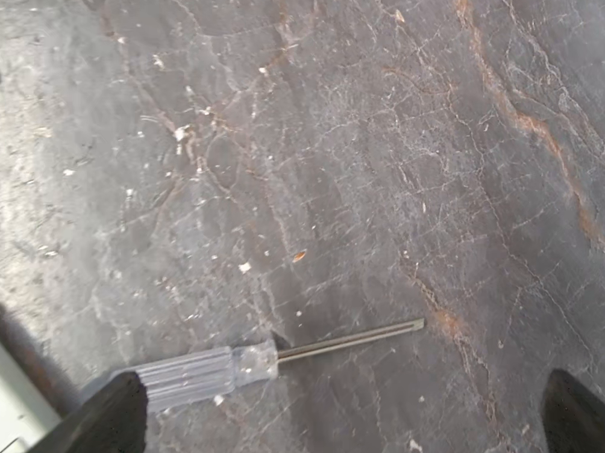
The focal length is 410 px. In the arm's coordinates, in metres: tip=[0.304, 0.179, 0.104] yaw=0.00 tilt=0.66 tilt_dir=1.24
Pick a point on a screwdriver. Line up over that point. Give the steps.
Screwdriver: at (205, 375)
Going straight down, the gripper lands at: (287, 320)
Offset right in the picture ≈ -0.035 m
Offset up in the picture ≈ -0.018 m
Picture right, in the arm's axes = (cos(yaw), sin(yaw)) = (cos(0.00), sin(0.00)) = (1.000, 0.000)
Picture up, in the arm's axes = (-sin(yaw), cos(yaw)) = (0.000, 1.000)
Move = offset right * picture right + offset up * picture up = -0.035 * (1.000, 0.000) + (-0.018) * (0.000, 1.000) = (-0.035, -0.018) m
Goal = tip + move = (0.304, 0.179) + (-0.035, -0.018) = (0.269, 0.161) m
Length of the move = sqrt((-0.035)^2 + (-0.018)^2) = 0.039 m
Already lined up (within 0.02 m)? 0.039 >= 0.02, so no
